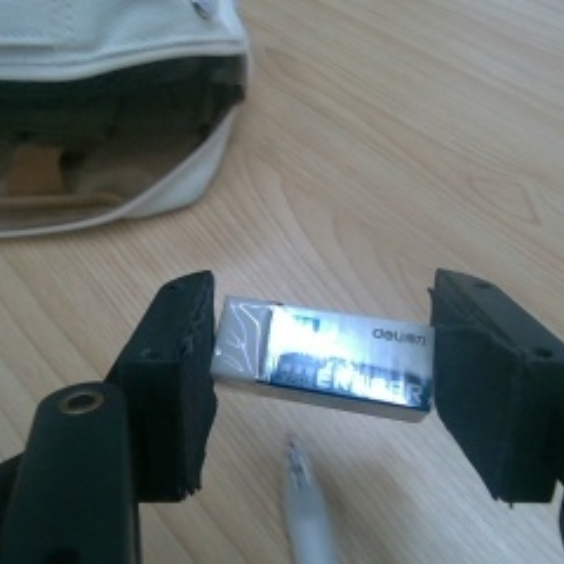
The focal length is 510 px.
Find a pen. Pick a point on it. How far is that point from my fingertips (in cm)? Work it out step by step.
Where the fingertips would meet: at (319, 311), depth ≈ 11.2 cm
Pen: at (309, 527), depth ≈ 13.5 cm
Ahead = object depth - fingertip depth = 13.5 - 11.2 = 2.3 cm
Right of the fingertips ≈ -0.1 cm
Down from the fingertips ≈ 5.9 cm
Straight-line distance = sqrt(ahead^2 + right^2 + down^2) = sqrt(2.3^2 + (-0.1)^2 + 5.9^2) = 6.3 cm
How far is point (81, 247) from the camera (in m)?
0.20
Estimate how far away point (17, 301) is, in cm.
19.1
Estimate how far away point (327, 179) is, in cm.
20.7
